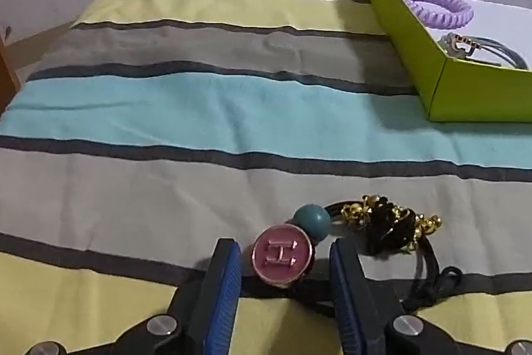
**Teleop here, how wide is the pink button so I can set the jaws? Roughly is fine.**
0.02 metres

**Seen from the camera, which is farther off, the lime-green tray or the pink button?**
the lime-green tray

